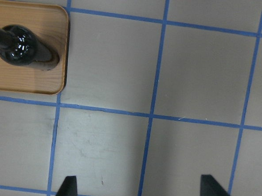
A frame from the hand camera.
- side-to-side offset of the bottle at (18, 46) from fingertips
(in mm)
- left 180 millimetres
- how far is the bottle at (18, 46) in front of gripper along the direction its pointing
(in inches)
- 7.4 inches
